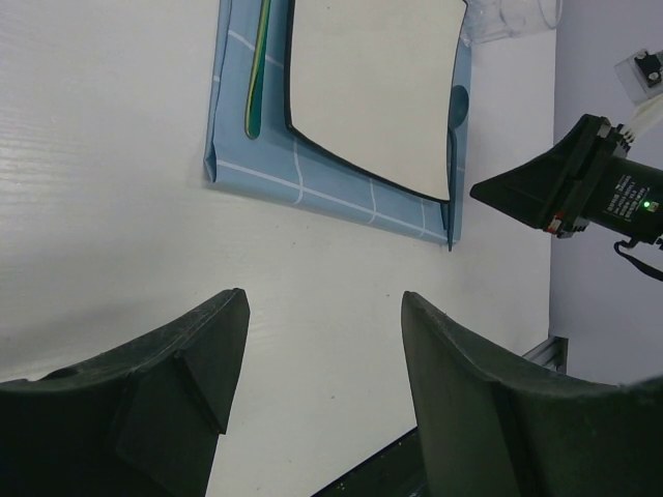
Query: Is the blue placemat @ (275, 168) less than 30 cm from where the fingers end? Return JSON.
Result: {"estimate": true}
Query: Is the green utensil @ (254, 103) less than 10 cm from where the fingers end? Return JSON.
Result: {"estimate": false}
